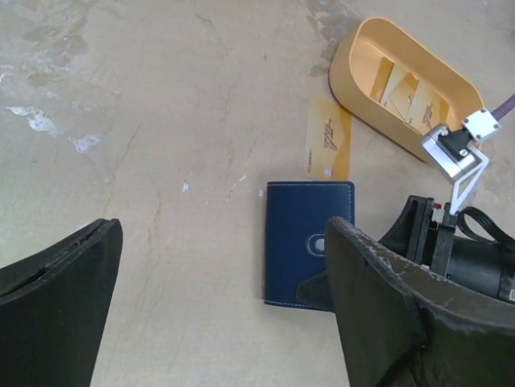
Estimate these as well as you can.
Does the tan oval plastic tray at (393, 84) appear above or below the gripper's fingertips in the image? above
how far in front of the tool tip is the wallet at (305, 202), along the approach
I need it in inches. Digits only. 5
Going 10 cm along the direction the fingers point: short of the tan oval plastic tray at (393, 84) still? yes
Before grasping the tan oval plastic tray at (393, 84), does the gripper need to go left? no
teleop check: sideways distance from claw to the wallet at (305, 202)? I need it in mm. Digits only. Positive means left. -60
